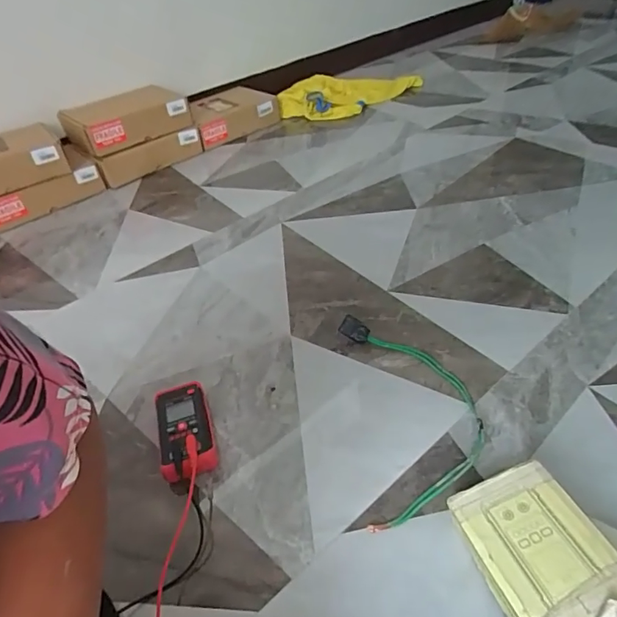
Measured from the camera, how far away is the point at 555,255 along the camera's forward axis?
0.754m

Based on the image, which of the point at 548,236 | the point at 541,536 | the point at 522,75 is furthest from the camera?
the point at 522,75

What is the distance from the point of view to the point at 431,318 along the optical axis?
674mm

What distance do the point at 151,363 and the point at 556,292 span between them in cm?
60.6

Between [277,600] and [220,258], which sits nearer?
[277,600]

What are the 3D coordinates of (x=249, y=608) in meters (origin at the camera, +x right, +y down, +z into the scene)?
(-0.053, 0.268, 0.409)

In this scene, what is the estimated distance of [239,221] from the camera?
96.0 cm

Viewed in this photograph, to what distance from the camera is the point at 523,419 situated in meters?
0.521

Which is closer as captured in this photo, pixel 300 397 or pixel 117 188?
pixel 300 397

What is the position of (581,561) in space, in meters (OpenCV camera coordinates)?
(0.210, 0.194, 0.352)

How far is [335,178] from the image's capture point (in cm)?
107.3

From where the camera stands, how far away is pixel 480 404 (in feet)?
1.793

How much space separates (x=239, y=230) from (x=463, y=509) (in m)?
0.682

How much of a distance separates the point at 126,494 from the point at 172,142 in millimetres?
983

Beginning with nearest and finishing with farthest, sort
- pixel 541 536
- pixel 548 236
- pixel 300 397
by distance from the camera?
1. pixel 541 536
2. pixel 300 397
3. pixel 548 236

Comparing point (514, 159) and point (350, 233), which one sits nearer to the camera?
point (350, 233)

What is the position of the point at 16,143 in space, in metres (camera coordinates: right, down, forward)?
(-0.648, -0.366, 1.018)

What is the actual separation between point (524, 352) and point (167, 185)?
914 mm

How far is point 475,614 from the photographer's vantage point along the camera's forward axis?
1.265 ft

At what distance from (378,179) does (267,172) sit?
294 mm

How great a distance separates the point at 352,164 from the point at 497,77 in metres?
0.960

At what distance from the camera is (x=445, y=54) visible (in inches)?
78.67

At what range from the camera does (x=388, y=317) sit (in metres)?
0.686
